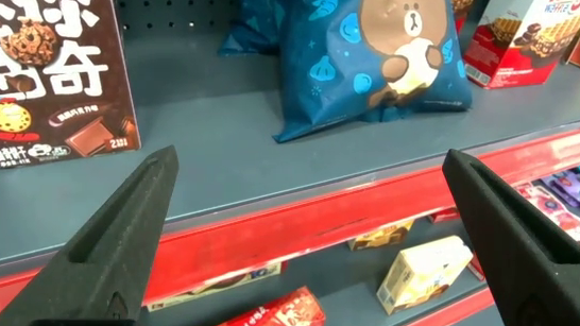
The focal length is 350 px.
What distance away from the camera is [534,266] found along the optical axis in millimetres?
76

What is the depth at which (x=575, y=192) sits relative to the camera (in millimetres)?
737

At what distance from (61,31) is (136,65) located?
18.0 cm

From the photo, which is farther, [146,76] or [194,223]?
[146,76]

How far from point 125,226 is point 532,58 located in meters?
0.44

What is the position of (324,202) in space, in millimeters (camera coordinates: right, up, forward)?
(24, -27, 239)

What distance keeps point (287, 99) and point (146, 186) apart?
0.670ft

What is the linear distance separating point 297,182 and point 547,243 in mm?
169

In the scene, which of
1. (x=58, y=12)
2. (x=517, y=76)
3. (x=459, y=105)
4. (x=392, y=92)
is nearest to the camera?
(x=58, y=12)

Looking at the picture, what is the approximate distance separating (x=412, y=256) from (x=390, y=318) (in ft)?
0.44

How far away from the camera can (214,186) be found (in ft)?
0.76

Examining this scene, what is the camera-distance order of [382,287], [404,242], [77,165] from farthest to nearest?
[404,242] > [382,287] > [77,165]

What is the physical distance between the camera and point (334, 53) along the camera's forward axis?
258 millimetres

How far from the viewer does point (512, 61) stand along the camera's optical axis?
1.206ft

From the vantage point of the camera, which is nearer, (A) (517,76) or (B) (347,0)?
(B) (347,0)

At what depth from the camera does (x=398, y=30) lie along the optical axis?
0.26m

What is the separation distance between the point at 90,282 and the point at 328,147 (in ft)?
0.73

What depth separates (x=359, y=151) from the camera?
27.5 centimetres

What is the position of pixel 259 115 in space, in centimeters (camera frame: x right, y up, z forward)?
(-2.7, 4.2, 30.8)

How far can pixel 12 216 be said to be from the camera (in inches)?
7.75

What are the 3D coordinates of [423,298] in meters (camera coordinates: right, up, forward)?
(0.249, -0.254, 0.641)

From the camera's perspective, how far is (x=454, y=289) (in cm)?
67.4

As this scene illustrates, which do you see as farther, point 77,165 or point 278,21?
point 278,21
